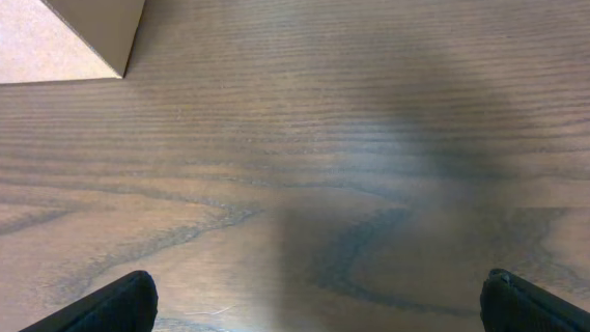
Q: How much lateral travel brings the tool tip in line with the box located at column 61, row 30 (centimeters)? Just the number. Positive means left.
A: 14.5
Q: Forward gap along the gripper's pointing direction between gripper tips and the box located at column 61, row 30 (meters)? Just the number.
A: 0.133
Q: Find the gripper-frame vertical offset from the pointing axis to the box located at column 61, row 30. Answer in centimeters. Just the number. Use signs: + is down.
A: -6.7
